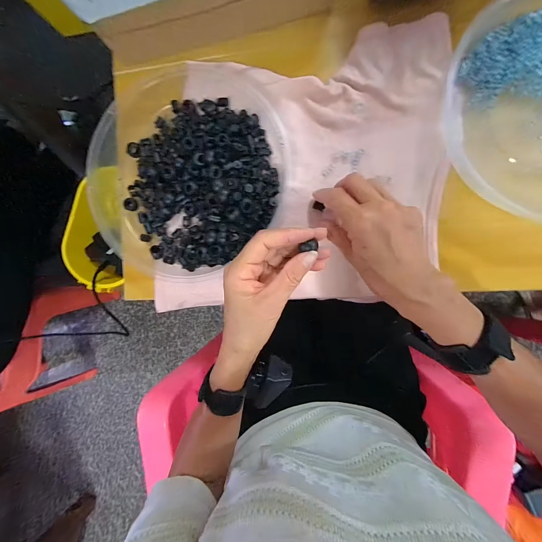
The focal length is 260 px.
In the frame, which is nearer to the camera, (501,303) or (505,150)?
(505,150)

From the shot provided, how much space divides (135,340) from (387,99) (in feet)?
3.17

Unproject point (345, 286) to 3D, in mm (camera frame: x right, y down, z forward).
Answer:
(90, 19, 311)

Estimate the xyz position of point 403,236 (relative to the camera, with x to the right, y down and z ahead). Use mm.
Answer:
(114, -30, 222)

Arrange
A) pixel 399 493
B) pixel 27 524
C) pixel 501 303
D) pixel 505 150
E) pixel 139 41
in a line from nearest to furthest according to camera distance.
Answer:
pixel 399 493, pixel 505 150, pixel 139 41, pixel 501 303, pixel 27 524

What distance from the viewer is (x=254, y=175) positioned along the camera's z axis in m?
0.30

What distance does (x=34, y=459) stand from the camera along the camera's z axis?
3.041ft

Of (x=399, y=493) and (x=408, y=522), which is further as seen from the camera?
(x=399, y=493)

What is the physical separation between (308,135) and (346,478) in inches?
14.32

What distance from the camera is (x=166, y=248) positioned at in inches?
12.72

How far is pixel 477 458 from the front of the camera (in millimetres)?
317

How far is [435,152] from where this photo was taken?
28.2 centimetres

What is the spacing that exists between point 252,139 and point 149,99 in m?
0.16

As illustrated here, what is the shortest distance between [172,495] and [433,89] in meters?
0.50

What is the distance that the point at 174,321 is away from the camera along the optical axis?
891 mm

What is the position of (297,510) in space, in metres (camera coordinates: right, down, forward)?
(0.020, 0.182, 0.197)

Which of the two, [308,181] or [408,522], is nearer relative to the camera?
[408,522]

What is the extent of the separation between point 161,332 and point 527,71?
3.248ft

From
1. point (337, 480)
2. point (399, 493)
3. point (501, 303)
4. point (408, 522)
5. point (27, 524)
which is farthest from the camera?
point (27, 524)

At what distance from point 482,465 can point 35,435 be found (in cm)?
130.6

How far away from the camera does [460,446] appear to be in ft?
1.10

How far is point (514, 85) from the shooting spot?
0.26m

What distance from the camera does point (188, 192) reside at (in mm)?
308
